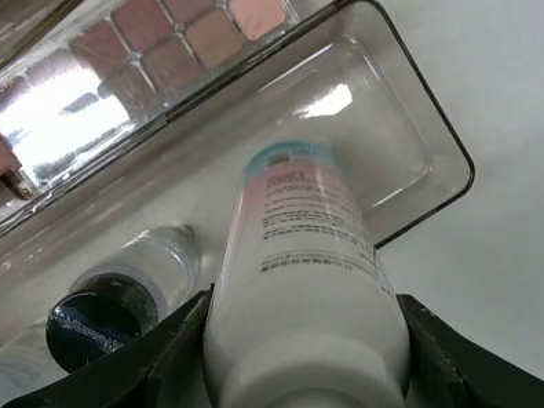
The photo places pixel (x=314, y=250) at a depth of twelve centimetres.
The distance between the lens and pixel (x=256, y=65) is twenty-three centimetres.
The Euclidean distance from pixel (x=26, y=164) to pixel (x=256, y=65) measures ten centimetres.
Measured from the camera, pixel (x=281, y=31) is twenty-two centimetres away.
From where the picture was taken, pixel (x=26, y=164) is about twenty-three centimetres away.
The 3D distance between pixel (x=281, y=31) and pixel (x=7, y=164) comes to twelve centimetres.
Pixel (x=7, y=164) lies at roughly twenty-two centimetres from the camera.
